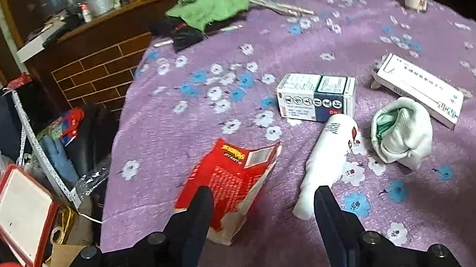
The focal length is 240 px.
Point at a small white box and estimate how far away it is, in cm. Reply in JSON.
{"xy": [397, 74], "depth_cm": 24.4}
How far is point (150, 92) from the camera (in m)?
0.32
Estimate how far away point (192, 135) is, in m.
0.25
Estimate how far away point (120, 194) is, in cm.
19.8
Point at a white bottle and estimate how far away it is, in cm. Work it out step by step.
Location: (325, 162)
Endpoints: (307, 159), (340, 175)
Size in pixels = √((340 - 307)² + (175 - 159)²) = 37 px
True size ≈ 2.9 cm
Distance = focal length · true size / size in pixels = 240 · 2.9 / 37 = 18.8 cm
